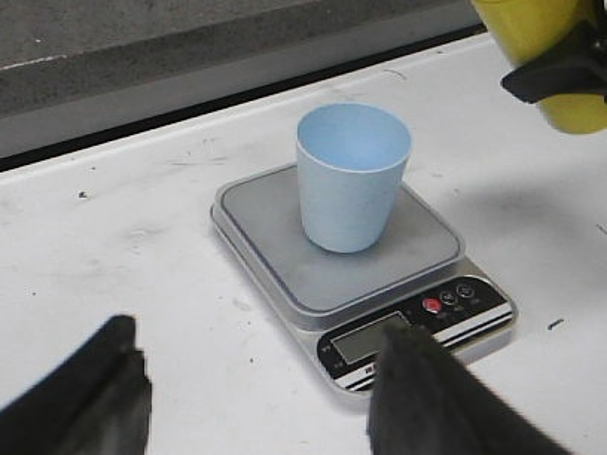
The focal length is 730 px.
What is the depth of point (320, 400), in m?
0.46
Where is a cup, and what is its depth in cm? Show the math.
Pixel: (354, 146)
Edges: (354, 104), (354, 252)
Apparent size = 252 - 104 = 148 px
Real size: about 10.0 cm
Depth = focal length * real size / apparent size = 730 * 10.0 / 148 = 49.3 cm
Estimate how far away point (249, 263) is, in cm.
51.2
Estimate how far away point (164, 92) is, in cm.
66.1
